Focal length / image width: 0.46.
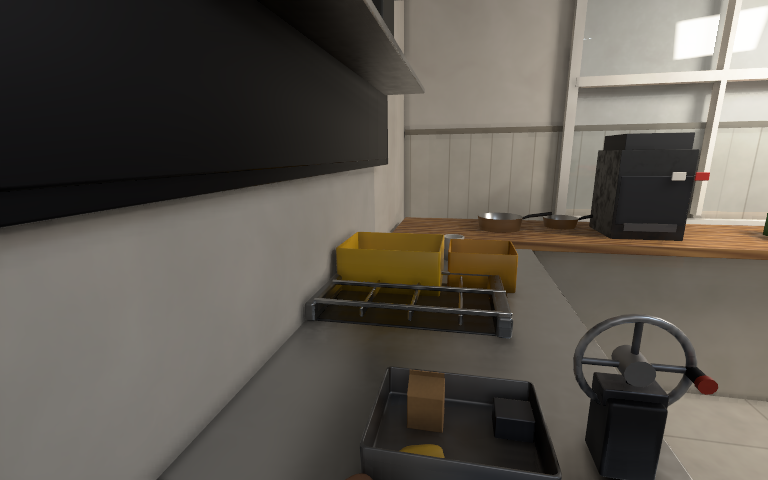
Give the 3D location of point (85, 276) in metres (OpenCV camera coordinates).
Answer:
(-0.335, 0.041, 0.411)

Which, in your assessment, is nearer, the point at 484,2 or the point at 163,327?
the point at 163,327

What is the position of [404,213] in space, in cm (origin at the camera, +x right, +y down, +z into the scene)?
(16.4, -21.3, 293.1)

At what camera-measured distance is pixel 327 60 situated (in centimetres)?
101.0

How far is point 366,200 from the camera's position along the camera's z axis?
1.621 meters

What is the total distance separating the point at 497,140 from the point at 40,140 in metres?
2.668

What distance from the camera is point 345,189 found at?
4.335 feet

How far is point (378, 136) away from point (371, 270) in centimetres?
73.7

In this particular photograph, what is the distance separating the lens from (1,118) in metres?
0.303

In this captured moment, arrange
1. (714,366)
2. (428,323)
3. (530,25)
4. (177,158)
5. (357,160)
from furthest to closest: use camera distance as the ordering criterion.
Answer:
(530,25) → (714,366) → (357,160) → (428,323) → (177,158)

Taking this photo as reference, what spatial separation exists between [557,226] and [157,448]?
86.15 inches

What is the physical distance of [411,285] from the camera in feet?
3.575

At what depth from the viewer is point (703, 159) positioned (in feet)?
7.824

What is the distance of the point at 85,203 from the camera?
37.8 centimetres

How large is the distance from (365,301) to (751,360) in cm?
227.4

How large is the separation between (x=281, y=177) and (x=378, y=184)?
1241 mm

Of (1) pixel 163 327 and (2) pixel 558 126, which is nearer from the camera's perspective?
(1) pixel 163 327

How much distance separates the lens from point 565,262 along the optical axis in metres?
2.022

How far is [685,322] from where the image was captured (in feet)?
6.448

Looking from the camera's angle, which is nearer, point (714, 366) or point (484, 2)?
point (714, 366)

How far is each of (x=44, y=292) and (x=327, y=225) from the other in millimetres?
808

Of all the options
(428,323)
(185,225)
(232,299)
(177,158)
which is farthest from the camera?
(428,323)

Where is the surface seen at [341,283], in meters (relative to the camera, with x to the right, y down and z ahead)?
(-0.132, 0.135, 1.134)
